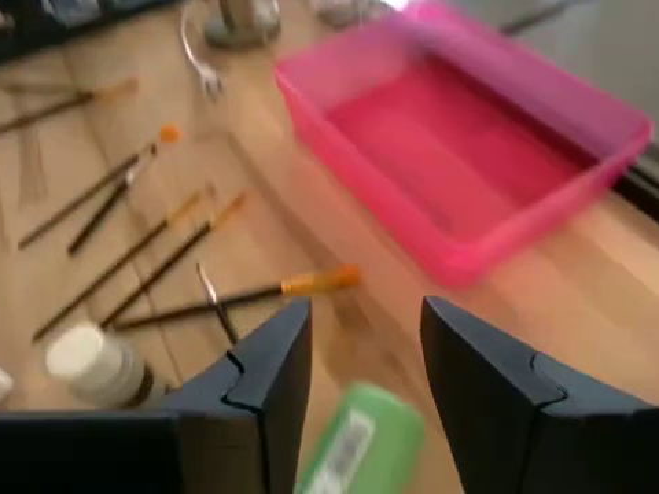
### Would the green bottle seen at column 371, row 441 take up more of the picture if it were relocated to the paintbrush seen at column 310, row 283's position?
no

### Cropping slivers off the image's lower edge, which object is lost sooner, the paintbrush seen at column 310, row 283 or the green bottle seen at column 371, row 441?
the green bottle

### Were the two exactly the same model, which would appear bigger in this gripper's view, the green bottle seen at column 371, row 441 or the paintbrush seen at column 310, row 283?
the green bottle

### If this photo were flipped left-to-right, on which side would the pink tray seen at column 471, row 142 appear, left or right?
left

### Suppose a robot drags the pink tray seen at column 471, row 142 a little to the right. Relative to the image, is that toward the centre or away from the centre?
away from the centre

